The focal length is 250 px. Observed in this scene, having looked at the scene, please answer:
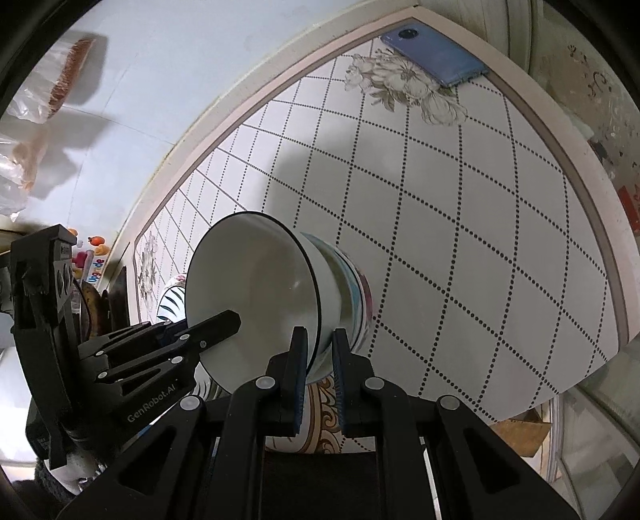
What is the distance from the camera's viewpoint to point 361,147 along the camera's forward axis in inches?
9.26

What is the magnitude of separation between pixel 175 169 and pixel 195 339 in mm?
464

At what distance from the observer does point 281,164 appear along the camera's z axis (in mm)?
288

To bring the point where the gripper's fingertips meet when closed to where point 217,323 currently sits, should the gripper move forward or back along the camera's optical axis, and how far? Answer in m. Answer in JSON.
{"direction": "forward", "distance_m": 0.033}

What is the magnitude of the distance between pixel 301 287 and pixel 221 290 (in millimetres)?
62

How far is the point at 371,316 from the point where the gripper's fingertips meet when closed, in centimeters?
9.4

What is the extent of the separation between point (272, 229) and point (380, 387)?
115 mm

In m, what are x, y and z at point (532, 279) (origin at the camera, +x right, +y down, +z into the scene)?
(0.173, 0.007, 0.146)

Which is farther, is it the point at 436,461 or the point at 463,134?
the point at 463,134

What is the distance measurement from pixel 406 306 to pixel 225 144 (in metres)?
0.380

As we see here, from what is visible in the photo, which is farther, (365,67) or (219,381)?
(365,67)

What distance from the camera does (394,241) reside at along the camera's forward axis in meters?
0.212

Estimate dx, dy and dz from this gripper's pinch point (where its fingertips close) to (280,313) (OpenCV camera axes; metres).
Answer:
(-0.031, -0.005, 0.054)

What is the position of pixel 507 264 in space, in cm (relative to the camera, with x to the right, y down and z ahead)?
(15.2, -0.6, 15.9)

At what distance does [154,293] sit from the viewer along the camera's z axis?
452 millimetres

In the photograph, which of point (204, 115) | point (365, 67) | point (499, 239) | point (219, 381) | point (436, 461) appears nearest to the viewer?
point (436, 461)

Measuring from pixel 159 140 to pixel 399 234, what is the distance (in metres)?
0.477

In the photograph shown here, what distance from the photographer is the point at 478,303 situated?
170 mm

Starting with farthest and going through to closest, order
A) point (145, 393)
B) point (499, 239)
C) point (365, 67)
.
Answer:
point (365, 67) > point (499, 239) > point (145, 393)

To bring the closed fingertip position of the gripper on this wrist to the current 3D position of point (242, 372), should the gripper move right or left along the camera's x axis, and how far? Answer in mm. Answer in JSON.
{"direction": "left", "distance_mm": 57}

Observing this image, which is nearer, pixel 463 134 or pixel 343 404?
pixel 343 404

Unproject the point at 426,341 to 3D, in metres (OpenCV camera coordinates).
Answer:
(0.090, 0.058, 0.189)

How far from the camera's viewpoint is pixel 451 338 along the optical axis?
0.178 metres

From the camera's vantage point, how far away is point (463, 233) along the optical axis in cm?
18.0

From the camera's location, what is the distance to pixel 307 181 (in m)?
0.265

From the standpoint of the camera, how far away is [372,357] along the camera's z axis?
0.211 m

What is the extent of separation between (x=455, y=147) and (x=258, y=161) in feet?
0.825
